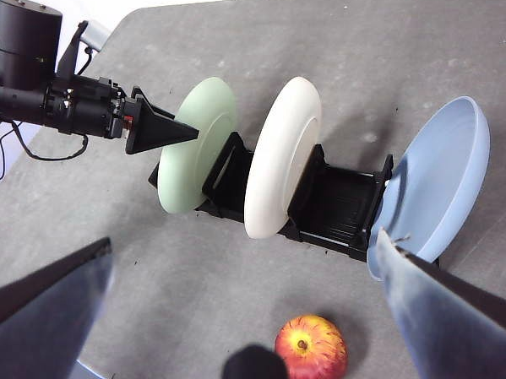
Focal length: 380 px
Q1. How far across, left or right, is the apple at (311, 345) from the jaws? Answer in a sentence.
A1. Centering the tool tip on the apple at (311, 345) calls for a sideways translation of 2.5 in to the right.

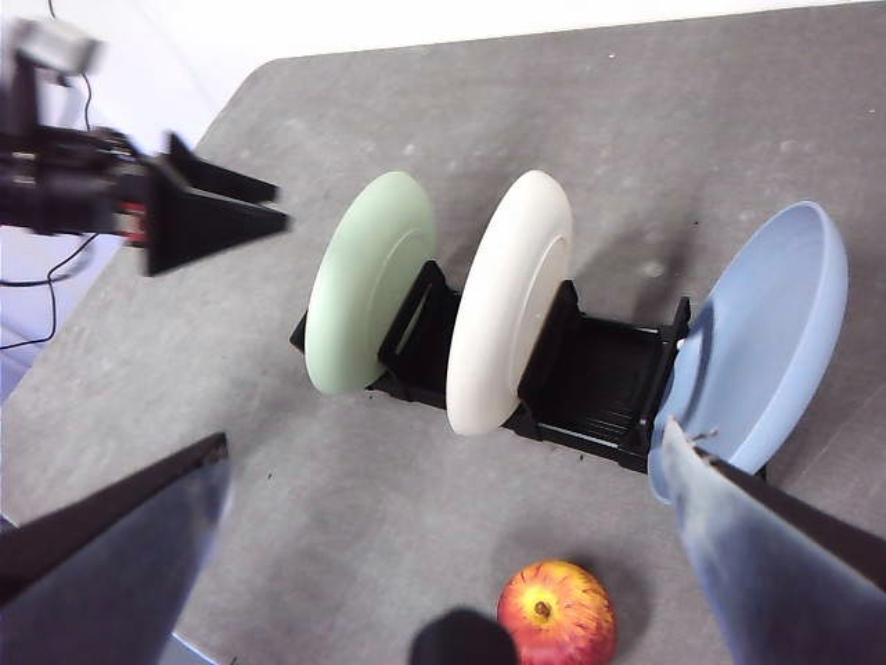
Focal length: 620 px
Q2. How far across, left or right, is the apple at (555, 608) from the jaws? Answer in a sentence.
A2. Centering the tool tip on the apple at (555, 608) calls for a sideways translation of 2.5 in to the right.

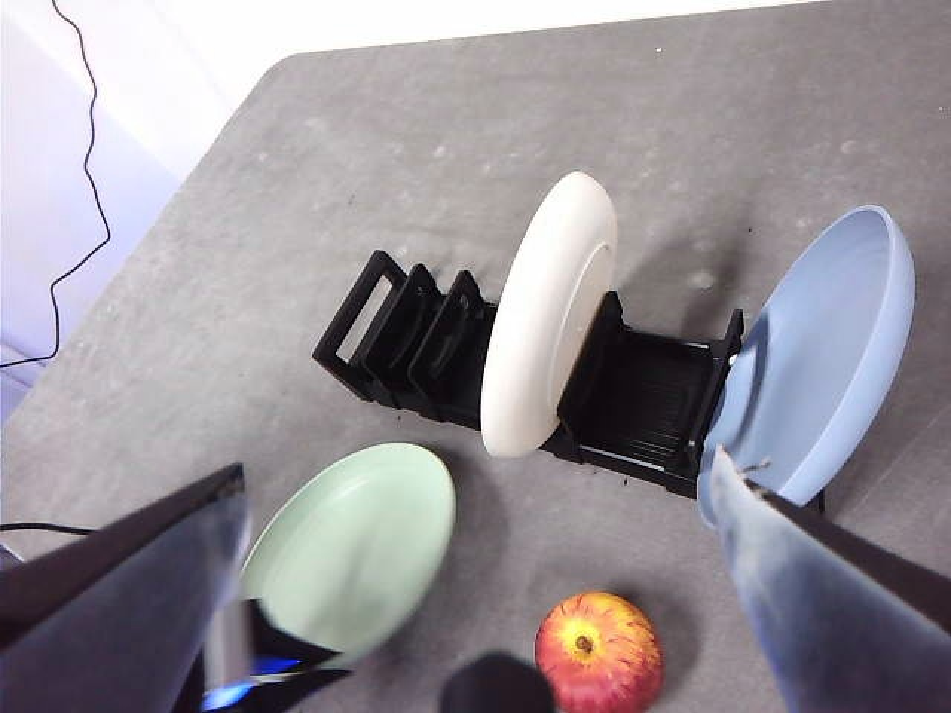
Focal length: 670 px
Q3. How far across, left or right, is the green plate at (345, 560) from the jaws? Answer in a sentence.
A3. Centering the tool tip on the green plate at (345, 560) calls for a sideways translation of 4.5 in to the left.

